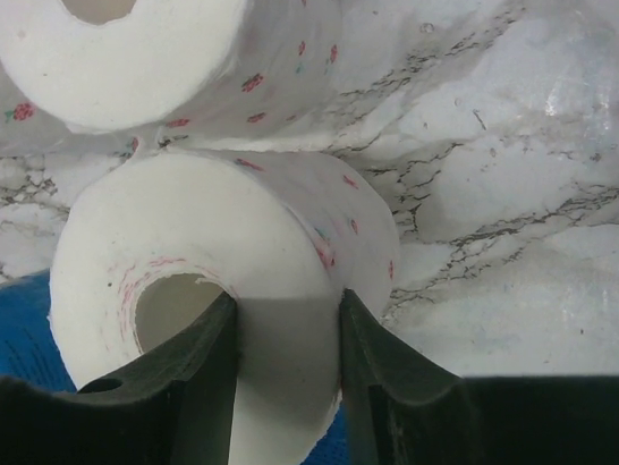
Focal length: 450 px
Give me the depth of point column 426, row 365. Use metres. 0.082 metres
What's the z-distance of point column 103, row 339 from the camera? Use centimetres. 15.0 centimetres
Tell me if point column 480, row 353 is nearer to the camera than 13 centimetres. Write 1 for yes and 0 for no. 0
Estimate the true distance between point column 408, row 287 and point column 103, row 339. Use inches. 6.3 inches
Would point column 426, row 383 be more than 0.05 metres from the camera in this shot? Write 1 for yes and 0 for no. 1
